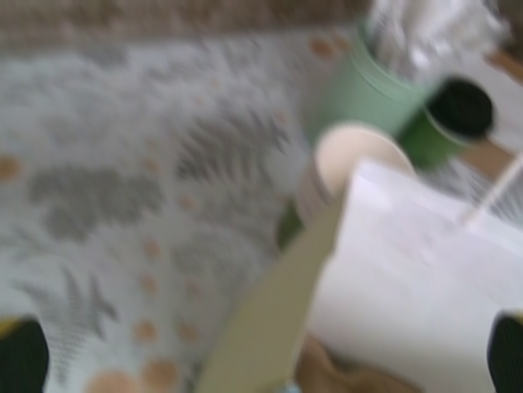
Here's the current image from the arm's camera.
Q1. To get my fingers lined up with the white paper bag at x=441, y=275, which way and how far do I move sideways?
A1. 10.7 cm right

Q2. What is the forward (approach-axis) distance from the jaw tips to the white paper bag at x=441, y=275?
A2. 14.6 cm

